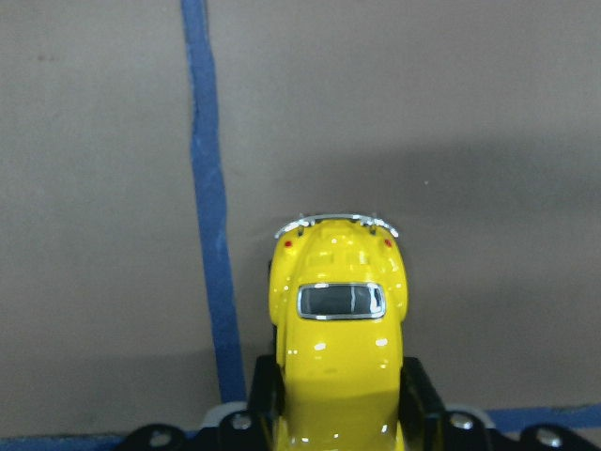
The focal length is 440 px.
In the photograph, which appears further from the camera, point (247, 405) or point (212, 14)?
point (212, 14)

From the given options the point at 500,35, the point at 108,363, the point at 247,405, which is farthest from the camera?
the point at 108,363

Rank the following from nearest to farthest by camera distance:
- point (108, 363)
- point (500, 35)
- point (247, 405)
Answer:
point (247, 405) < point (500, 35) < point (108, 363)

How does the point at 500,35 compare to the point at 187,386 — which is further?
the point at 187,386

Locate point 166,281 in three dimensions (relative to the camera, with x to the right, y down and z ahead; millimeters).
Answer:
(-52, 21, 166)

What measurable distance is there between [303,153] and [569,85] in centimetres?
9.6

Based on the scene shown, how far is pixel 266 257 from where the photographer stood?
0.164m

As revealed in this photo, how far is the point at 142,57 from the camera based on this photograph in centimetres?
15.2

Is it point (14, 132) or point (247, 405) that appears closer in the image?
point (247, 405)

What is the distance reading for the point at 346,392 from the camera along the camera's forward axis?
0.128 metres

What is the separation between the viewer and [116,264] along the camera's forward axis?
0.166m

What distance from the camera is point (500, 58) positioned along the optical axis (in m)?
0.150

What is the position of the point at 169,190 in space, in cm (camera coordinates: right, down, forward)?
(-4.9, -1.4, 16.0)

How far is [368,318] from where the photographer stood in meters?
0.127

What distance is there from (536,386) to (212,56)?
174 millimetres

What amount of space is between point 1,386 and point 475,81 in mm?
217

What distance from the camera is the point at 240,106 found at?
0.155 meters

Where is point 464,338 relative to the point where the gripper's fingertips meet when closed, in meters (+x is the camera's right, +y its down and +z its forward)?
(0.050, -0.015, 0.008)

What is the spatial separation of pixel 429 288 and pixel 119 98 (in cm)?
13.3

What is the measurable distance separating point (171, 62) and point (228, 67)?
2.0cm

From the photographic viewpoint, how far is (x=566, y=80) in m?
0.151

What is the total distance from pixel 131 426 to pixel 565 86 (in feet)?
0.685

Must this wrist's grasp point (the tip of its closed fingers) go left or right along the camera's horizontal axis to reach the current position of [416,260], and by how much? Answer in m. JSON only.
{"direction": "right", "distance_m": 0.030}

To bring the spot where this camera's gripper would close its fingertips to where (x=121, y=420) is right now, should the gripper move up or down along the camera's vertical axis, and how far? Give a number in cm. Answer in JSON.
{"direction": "down", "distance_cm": 2.1}

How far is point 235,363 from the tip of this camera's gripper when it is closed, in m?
0.041

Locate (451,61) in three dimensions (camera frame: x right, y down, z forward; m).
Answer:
(0.051, -0.057, 0.151)

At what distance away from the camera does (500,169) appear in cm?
15.6
